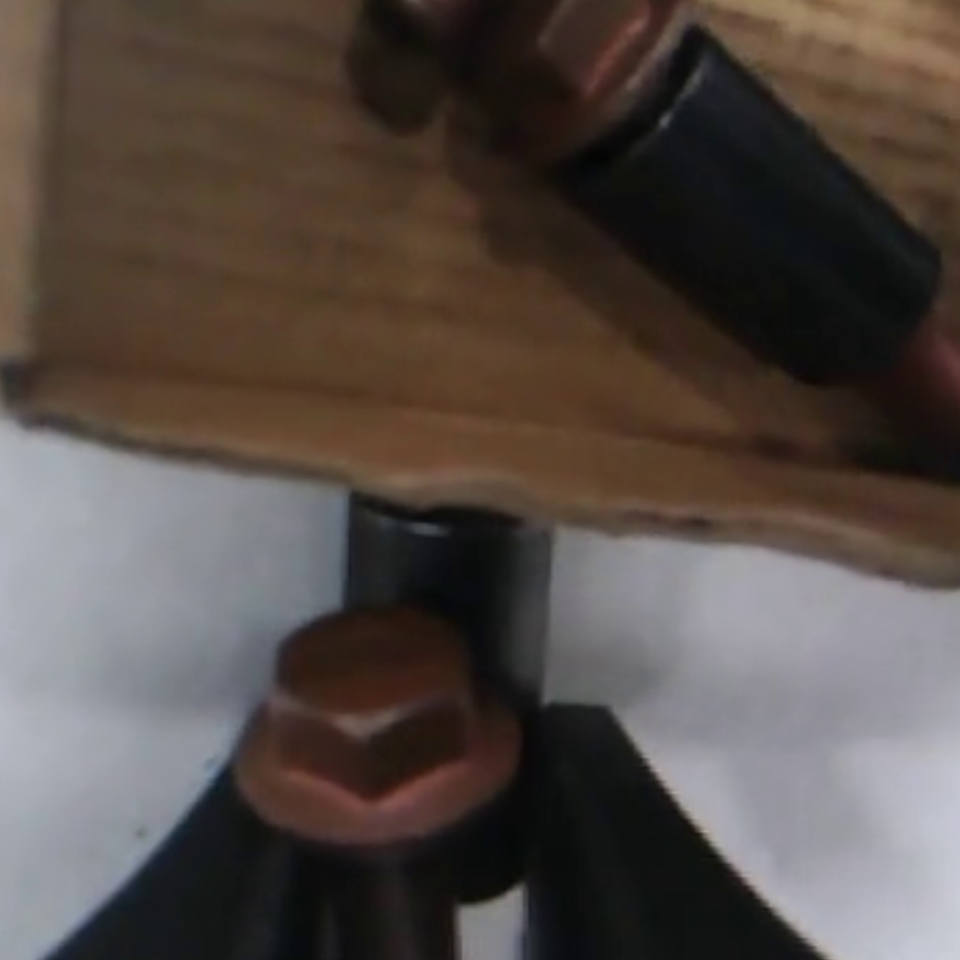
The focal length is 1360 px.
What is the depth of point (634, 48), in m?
0.11
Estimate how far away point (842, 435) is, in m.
0.14
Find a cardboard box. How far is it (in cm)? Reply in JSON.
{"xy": [197, 272], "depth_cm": 11.1}
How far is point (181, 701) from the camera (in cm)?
11.4
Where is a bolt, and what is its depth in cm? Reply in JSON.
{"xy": [377, 759], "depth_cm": 9.3}
